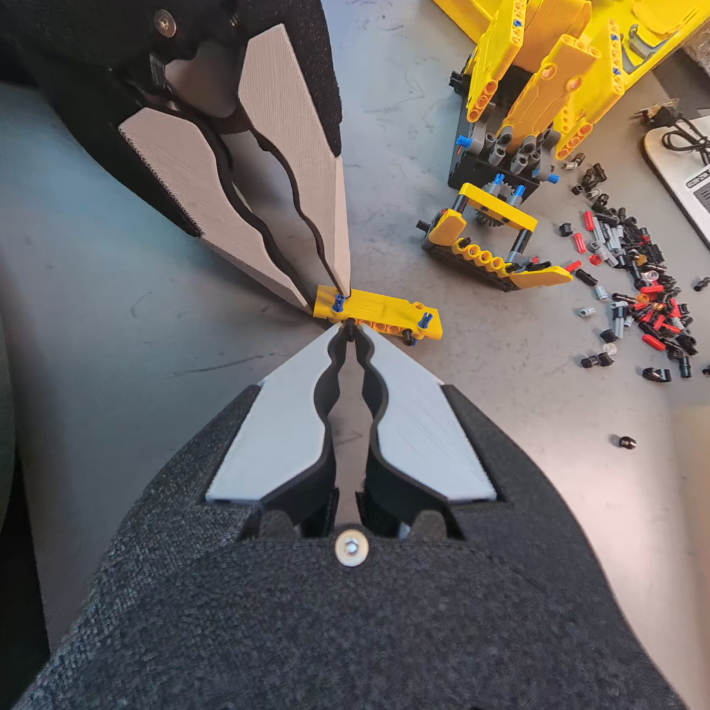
the grey bench seen at <499, 442> ↔ the small black pin seen at <351, 325> distance - 84 mm
measured distance point <580, 409> to point <381, 35> - 325 mm
Euclidean distance point <170, 210> to point <390, 530> - 175 mm
distance from camera to the small black pin seen at <351, 325> - 142 mm
